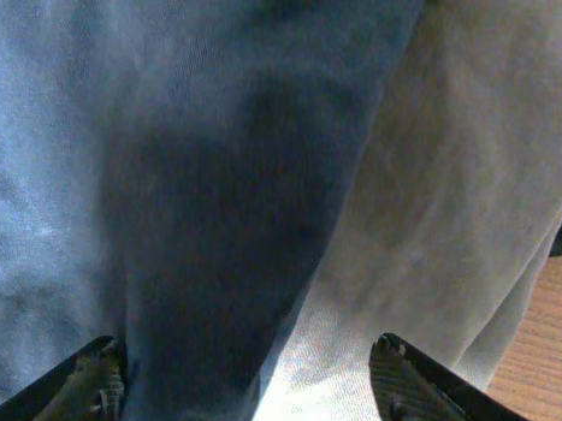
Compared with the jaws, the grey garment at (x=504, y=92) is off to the right.
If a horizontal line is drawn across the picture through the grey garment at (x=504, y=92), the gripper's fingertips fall below it.
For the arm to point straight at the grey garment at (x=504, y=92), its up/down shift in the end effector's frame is 6 cm up.
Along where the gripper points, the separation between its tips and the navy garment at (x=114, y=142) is 3 cm.
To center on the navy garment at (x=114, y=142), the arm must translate left.
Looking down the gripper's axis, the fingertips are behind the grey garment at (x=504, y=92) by 3 cm.
